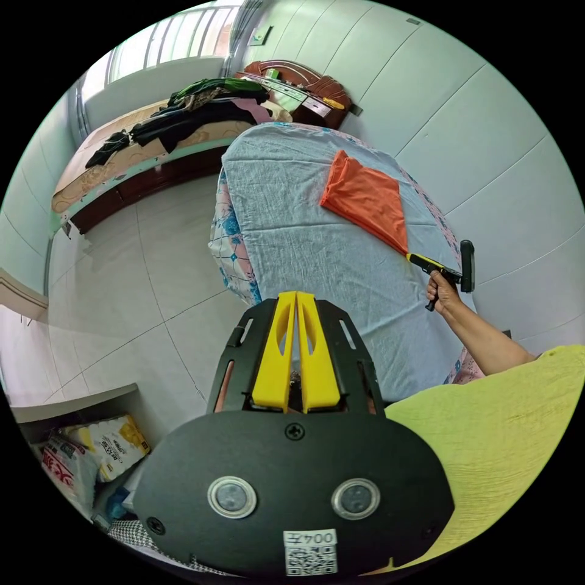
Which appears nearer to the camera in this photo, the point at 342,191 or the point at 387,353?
the point at 387,353

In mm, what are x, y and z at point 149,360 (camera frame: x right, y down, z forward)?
(-1164, 510, 1030)

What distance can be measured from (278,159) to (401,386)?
92.4cm

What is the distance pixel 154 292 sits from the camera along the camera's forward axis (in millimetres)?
1198

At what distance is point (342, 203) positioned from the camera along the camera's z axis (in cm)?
54.1

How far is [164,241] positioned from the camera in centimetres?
134.1

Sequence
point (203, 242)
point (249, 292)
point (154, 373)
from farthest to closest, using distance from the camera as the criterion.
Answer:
point (203, 242), point (154, 373), point (249, 292)

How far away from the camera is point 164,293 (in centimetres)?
122.8

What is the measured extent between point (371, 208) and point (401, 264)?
25.5 centimetres

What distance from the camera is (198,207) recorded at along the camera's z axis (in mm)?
1551

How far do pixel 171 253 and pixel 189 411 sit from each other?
1.383 metres

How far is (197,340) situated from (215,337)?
0.485 feet

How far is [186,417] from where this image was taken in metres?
1.002

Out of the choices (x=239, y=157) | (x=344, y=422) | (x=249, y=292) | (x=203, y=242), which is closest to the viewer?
(x=344, y=422)

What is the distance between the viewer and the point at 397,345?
1.542 ft

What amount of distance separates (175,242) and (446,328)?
2.110m

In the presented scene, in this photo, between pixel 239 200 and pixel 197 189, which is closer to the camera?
pixel 239 200

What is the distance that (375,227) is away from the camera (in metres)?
0.564

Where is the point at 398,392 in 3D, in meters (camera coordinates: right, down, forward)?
(0.319, 0.293, 0.426)

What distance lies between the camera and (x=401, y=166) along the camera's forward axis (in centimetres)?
114.0

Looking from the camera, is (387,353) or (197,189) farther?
(197,189)

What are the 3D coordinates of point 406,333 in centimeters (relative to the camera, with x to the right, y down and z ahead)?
(37.4, 12.3, 49.6)

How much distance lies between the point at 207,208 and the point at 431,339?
2.112m
